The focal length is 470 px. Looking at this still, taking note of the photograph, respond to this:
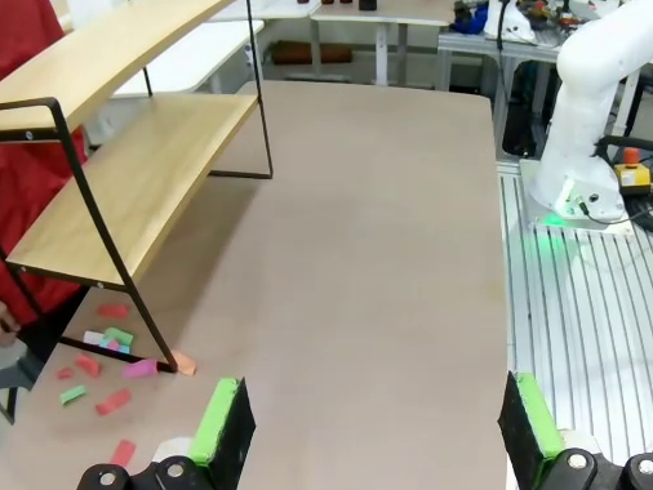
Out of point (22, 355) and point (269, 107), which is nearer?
point (269, 107)

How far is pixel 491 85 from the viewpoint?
2428mm

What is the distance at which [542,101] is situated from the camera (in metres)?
2.31

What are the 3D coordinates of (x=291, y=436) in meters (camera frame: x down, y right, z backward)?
(0.208, -0.041, -0.480)

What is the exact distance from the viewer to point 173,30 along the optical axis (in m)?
0.45

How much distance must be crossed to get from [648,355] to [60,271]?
874mm

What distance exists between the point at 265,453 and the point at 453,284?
33.2 centimetres

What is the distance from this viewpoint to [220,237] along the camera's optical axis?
71.8 centimetres

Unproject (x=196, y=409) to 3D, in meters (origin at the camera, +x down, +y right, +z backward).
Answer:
(0.189, -0.152, -0.507)

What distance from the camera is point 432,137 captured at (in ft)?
2.94

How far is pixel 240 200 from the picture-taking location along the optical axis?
781 millimetres

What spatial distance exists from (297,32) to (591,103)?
2.80 metres

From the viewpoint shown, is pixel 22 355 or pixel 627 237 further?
pixel 22 355

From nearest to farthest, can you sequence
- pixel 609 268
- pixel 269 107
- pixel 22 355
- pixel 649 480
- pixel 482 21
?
1. pixel 649 480
2. pixel 609 268
3. pixel 269 107
4. pixel 22 355
5. pixel 482 21

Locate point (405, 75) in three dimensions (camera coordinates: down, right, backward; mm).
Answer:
(-1260, 575, -3284)

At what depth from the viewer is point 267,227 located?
727 millimetres

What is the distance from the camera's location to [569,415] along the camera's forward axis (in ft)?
1.96

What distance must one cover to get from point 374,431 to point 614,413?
40.6 cm

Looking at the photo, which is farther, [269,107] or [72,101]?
[269,107]

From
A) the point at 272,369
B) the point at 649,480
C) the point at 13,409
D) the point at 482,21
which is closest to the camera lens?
the point at 649,480

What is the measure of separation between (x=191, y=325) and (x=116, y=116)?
1173 millimetres

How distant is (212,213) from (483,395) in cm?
50.8

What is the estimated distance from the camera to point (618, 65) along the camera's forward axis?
2.182ft
